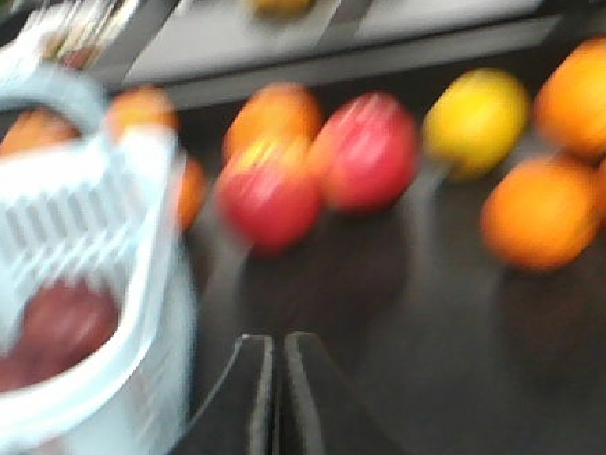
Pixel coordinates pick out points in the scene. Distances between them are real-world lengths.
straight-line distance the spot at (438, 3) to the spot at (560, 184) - 70.8 cm
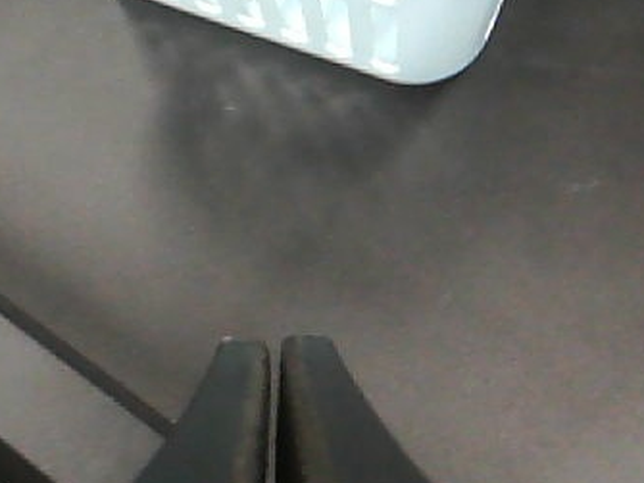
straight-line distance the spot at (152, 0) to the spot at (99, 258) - 10.4 cm
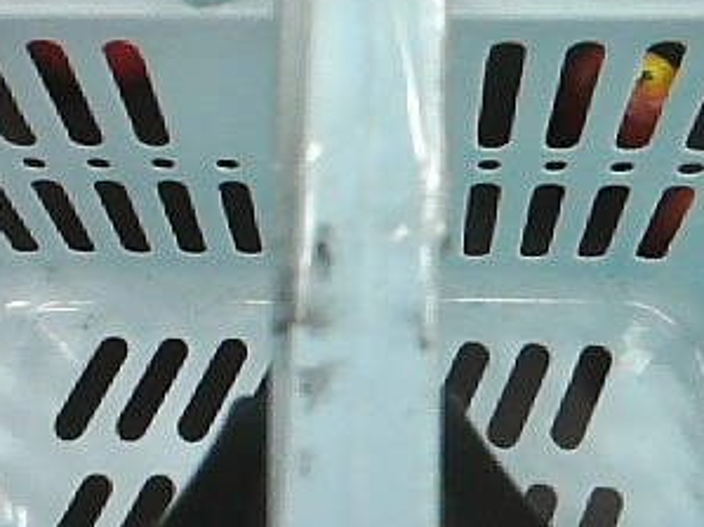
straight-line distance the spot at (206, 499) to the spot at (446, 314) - 26.5 cm
